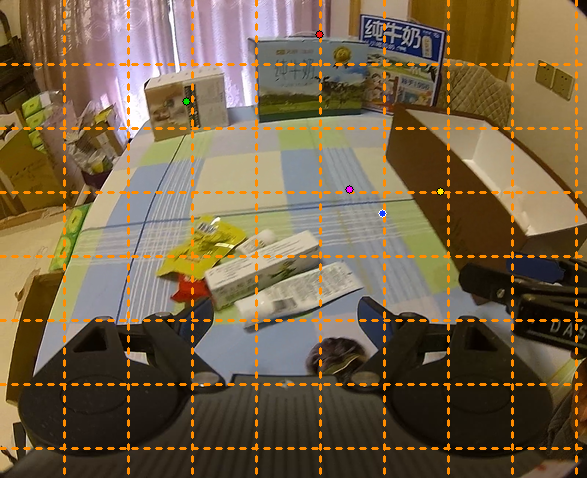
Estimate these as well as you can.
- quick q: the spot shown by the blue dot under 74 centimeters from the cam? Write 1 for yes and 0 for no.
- 1
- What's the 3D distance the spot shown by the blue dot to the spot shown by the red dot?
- 128.7 centimeters
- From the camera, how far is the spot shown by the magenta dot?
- 42.1 centimeters
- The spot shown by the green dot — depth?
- 51.1 centimeters
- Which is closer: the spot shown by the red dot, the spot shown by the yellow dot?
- the spot shown by the yellow dot
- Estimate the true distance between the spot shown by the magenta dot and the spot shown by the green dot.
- 39.1 centimeters
